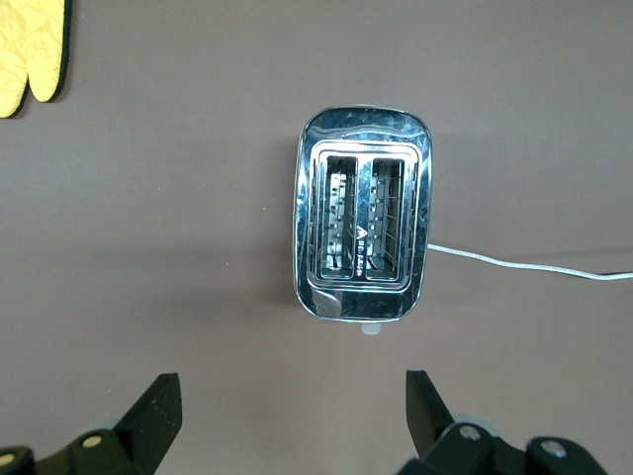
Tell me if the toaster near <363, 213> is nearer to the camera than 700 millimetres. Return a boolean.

True

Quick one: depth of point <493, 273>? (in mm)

About 622 millimetres

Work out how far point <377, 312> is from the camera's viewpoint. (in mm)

About 445 millimetres

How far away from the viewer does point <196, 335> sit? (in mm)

About 641 millimetres

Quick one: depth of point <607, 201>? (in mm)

About 605 millimetres

